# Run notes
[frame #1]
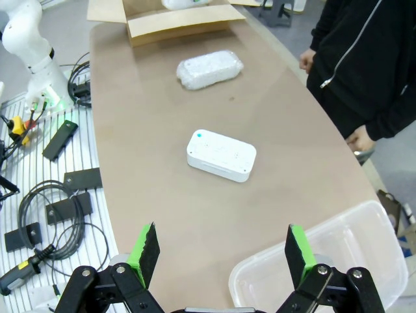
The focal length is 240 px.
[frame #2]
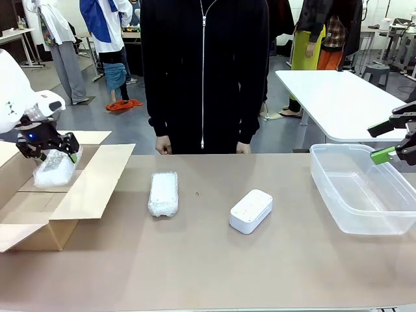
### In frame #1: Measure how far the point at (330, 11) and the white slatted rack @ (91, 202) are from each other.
96.6 cm

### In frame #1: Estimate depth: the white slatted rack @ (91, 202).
59.5 cm

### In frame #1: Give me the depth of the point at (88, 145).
68.2 cm

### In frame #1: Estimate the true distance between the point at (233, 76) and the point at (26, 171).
72.2 cm

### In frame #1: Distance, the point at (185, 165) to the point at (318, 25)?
70.1 cm

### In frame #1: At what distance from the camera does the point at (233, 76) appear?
61.5 cm

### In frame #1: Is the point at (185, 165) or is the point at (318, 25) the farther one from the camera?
the point at (318, 25)

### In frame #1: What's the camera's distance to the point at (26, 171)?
61.7 cm

